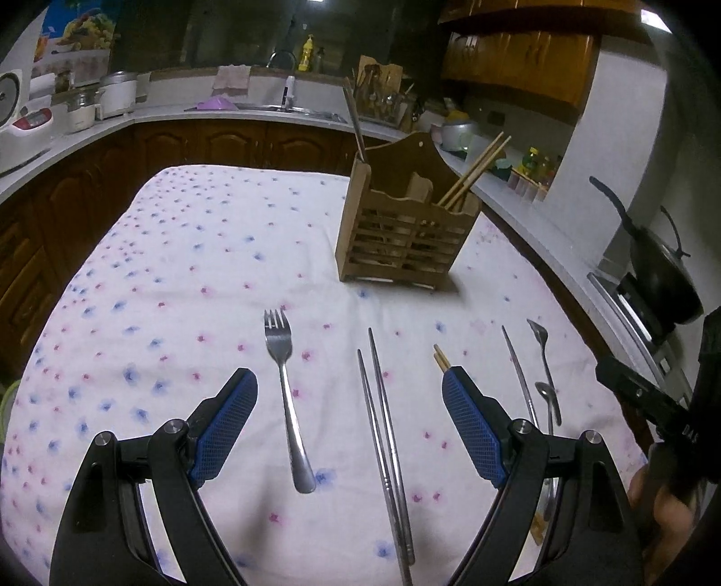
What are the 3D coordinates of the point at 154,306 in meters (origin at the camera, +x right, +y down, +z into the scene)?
(-0.191, 0.010, 0.229)

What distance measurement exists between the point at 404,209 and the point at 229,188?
34.5 centimetres

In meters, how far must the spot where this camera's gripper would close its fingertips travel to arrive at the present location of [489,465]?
0.081

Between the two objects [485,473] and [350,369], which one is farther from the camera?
[350,369]

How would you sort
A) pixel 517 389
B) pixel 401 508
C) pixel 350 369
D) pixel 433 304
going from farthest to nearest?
pixel 433 304 → pixel 517 389 → pixel 350 369 → pixel 401 508

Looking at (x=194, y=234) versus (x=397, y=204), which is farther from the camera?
(x=194, y=234)

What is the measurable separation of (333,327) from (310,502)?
164mm

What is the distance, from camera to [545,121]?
0.921 m

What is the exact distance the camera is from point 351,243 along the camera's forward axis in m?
0.300

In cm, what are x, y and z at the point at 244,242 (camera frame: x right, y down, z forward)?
(-13.2, -7.0, 34.0)

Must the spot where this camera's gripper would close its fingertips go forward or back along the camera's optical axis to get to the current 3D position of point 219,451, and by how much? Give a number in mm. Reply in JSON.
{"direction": "back", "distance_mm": 58}

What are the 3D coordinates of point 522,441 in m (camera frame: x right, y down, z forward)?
(0.052, 0.043, 0.062)

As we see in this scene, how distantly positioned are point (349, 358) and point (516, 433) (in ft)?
0.626

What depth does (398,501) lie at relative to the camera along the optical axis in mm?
160

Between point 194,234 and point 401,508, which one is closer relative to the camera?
point 401,508

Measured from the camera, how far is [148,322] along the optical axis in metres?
0.215

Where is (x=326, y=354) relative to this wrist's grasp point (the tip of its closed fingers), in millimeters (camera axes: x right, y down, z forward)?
(-18, 17, 116)

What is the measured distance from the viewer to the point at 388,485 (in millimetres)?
169

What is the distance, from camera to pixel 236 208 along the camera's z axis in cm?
40.1

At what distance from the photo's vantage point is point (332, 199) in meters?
0.490

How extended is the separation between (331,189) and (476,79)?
4.298 ft

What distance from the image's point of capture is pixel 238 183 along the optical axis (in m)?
0.473

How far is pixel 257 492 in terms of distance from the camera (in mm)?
145

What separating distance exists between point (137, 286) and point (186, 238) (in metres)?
0.104

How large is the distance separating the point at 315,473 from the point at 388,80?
5.732ft

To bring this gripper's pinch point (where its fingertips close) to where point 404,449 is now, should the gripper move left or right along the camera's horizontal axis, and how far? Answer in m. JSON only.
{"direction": "right", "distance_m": 0.046}

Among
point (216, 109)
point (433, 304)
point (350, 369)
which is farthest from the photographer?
point (216, 109)
